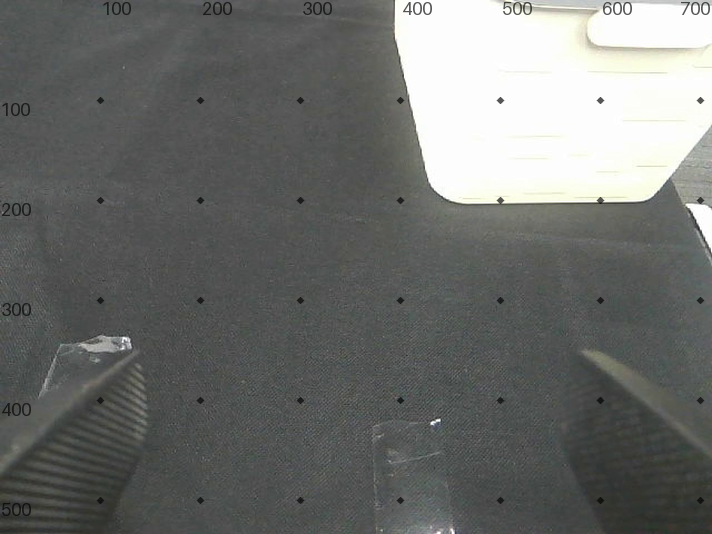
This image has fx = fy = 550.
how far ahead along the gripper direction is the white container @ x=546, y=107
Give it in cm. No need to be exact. 26
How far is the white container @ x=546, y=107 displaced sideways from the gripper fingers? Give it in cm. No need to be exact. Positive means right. 13
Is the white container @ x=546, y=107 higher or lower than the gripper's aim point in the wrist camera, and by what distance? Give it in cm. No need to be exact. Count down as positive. -3
